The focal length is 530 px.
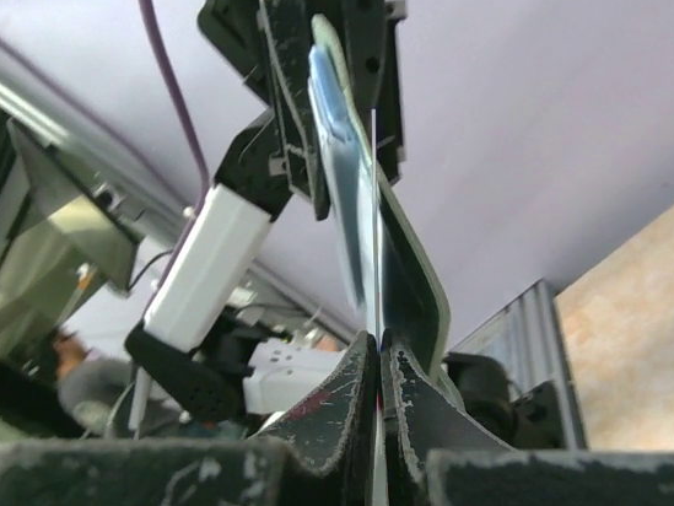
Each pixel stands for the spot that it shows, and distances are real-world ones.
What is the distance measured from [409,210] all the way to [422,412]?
70.1 cm

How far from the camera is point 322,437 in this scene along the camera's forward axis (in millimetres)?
76

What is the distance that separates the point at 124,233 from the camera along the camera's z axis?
693mm

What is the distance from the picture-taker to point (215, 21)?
367 mm

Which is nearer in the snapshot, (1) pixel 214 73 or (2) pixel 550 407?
(2) pixel 550 407

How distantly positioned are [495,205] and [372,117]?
527mm

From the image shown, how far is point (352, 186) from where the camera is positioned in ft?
0.601

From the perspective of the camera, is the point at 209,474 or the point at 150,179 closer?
the point at 209,474

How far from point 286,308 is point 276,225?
143 mm

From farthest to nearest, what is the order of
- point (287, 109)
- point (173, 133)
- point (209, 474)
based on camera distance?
1. point (173, 133)
2. point (287, 109)
3. point (209, 474)

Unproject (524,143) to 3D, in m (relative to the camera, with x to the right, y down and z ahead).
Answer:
(0.250, -0.146, 0.685)

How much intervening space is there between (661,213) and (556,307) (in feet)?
0.633

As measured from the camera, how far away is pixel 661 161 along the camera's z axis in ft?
2.130

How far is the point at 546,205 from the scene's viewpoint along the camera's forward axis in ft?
2.360

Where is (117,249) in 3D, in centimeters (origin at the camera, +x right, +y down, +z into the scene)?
(-29.7, -0.4, 75.9)

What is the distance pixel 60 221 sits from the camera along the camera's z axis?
86.4cm

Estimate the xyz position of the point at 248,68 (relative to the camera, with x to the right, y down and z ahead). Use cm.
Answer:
(-6.0, -12.8, 38.0)

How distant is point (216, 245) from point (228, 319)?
12.7 cm

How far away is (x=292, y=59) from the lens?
0.877ft

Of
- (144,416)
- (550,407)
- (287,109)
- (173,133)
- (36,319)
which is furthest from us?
(36,319)

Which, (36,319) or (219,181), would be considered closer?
(219,181)

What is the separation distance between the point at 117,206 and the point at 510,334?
2.044 ft

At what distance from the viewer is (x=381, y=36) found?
0.267 meters
